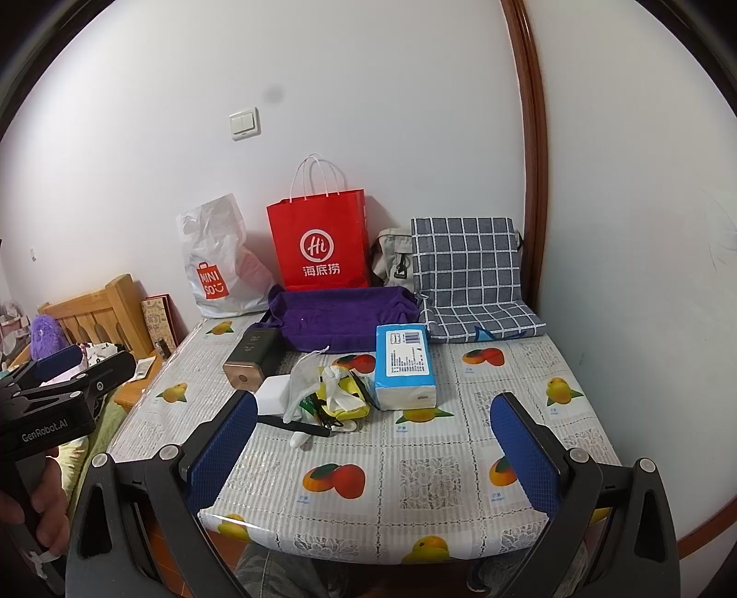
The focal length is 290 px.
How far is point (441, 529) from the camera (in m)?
0.252
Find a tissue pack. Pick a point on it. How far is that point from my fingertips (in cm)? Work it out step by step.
Where the fingertips would meet: pixel (376, 391), depth ≈ 12.9 cm
Tissue pack: pixel (405, 381), depth ≈ 40.2 cm
Ahead = object depth - fingertip depth = 40.2 - 12.9 = 27.3 cm
Right of the fingertips ≈ 4.4 cm
Down from the fingertips ≈ 6.2 cm
Distance = sqrt(ahead^2 + right^2 + down^2) = sqrt(27.3^2 + 4.4^2 + 6.2^2) = 28.3 cm
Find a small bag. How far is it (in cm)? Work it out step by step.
Position in the image: (392, 245)
Edge pixels: (390, 228), (393, 286)
Size in pixels = sqrt((393 - 390)^2 + (286 - 228)^2) = 58 px
Actual size ≈ 14.5 cm
Distance = focal length * actual size / size in pixels = 290 * 14.5 / 58 = 72.5 cm
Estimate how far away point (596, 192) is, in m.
0.435
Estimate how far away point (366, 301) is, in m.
0.712
